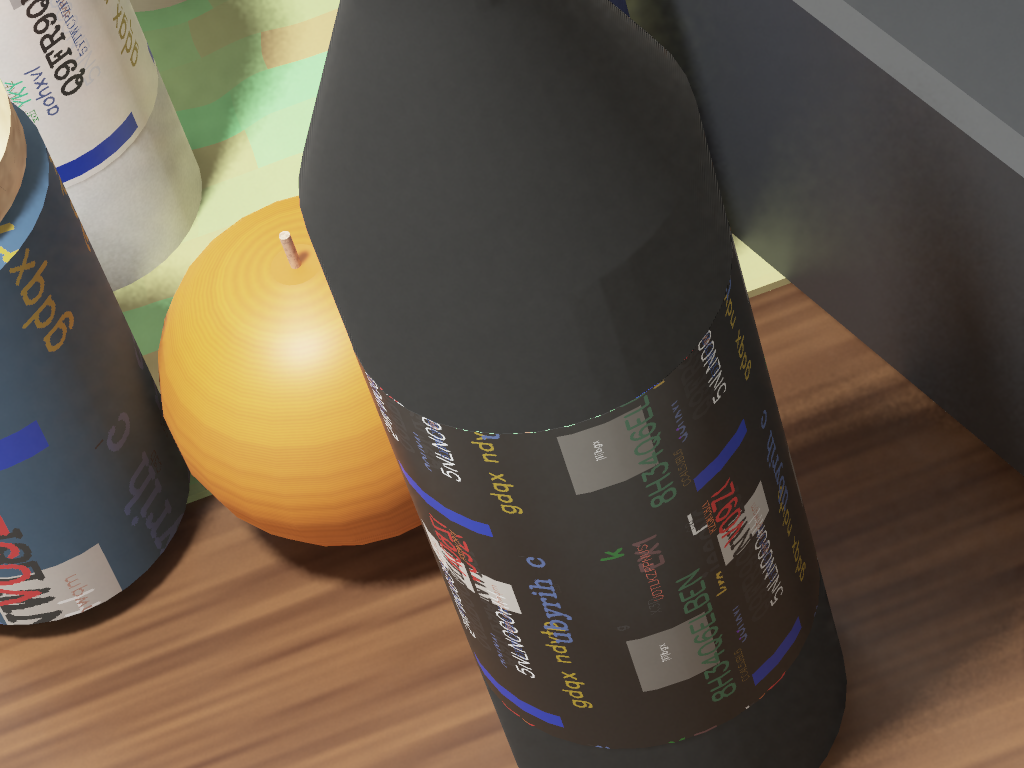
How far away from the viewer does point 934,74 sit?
0.814 meters

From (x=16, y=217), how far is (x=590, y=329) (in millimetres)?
170

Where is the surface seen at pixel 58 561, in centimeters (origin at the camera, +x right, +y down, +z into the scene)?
(-10.3, 4.0, 90.6)

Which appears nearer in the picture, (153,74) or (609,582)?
(609,582)

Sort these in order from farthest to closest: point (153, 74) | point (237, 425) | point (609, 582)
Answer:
point (153, 74) → point (237, 425) → point (609, 582)

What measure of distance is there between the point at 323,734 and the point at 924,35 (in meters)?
0.233

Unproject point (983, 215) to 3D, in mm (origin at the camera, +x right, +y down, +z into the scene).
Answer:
(97, -35, 822)

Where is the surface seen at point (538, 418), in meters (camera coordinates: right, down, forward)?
(0.005, 0.006, 0.741)

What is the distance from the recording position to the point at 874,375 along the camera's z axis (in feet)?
3.037

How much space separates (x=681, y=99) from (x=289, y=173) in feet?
0.929

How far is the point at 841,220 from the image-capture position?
2.925ft

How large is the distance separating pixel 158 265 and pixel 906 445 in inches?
7.85

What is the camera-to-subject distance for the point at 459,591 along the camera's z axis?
81.1 cm

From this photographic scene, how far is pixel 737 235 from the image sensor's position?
95.6cm

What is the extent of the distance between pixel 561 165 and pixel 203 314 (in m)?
0.196

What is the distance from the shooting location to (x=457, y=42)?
0.691 metres

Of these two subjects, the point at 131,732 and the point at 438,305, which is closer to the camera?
the point at 438,305

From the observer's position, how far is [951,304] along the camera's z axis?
0.868 m

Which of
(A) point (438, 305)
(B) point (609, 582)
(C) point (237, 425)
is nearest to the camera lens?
(A) point (438, 305)

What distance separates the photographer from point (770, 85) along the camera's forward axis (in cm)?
87.6

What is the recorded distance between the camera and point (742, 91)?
89.3cm

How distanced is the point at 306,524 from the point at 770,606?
12.4cm

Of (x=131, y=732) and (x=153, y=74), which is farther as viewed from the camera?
(x=153, y=74)
